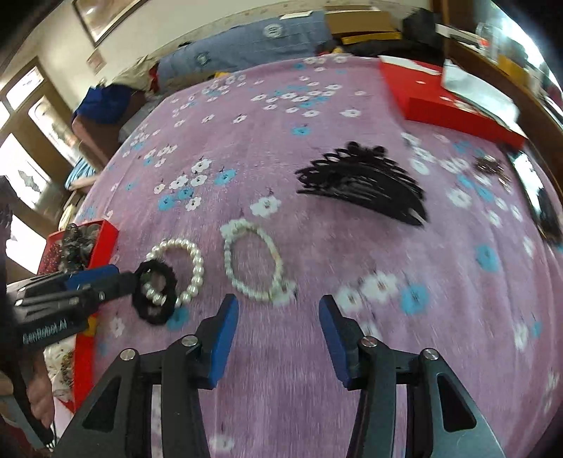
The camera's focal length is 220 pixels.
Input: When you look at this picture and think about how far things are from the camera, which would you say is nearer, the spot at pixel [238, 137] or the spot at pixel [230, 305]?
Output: The spot at pixel [230, 305]
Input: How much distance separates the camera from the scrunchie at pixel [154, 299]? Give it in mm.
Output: 160 millimeters
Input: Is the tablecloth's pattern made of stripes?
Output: No, the tablecloth has a pattern of flowers.
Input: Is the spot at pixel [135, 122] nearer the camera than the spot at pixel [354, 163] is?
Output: Nope
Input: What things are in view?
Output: A cloth-covered table with two beaded bracelets, a black hair tie, a black claw clip, keys, a phone-like dark object and red boxes, plus black gripper fingers.
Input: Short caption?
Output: Hair accessories and bracelets on a floral tablecloth
